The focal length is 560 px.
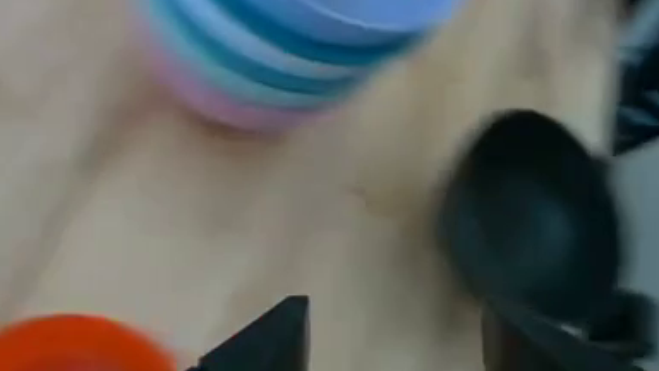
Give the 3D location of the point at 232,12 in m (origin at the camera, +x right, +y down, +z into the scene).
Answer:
(-0.040, -0.071, 0.238)

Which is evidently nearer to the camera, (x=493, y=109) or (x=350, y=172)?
(x=350, y=172)

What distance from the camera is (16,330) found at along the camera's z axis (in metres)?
0.24

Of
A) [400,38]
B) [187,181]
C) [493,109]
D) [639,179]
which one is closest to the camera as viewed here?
[400,38]

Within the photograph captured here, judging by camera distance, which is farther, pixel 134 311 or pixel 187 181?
pixel 187 181

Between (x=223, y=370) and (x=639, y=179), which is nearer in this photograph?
(x=223, y=370)

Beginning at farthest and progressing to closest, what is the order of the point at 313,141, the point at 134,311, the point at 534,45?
the point at 534,45 > the point at 313,141 > the point at 134,311

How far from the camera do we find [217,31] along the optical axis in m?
0.25

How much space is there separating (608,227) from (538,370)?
14.15 inches

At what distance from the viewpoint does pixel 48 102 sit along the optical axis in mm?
317

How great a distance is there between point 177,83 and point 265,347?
0.25 m

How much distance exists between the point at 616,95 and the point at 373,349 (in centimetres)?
40.6

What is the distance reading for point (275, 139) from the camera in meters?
0.37

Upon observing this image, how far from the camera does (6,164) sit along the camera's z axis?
296mm

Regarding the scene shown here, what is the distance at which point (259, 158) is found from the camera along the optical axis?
1.191ft

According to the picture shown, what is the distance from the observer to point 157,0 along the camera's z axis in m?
0.27

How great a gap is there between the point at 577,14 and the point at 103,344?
557 millimetres

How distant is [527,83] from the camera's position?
1.690 feet

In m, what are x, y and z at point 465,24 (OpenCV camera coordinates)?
(0.122, -0.143, 0.502)

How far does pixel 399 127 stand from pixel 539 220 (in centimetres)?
12.8

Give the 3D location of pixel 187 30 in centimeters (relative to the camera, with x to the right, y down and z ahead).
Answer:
(-6.4, -7.1, 26.1)

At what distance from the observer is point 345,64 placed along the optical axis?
25.1cm

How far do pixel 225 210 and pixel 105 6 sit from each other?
146mm
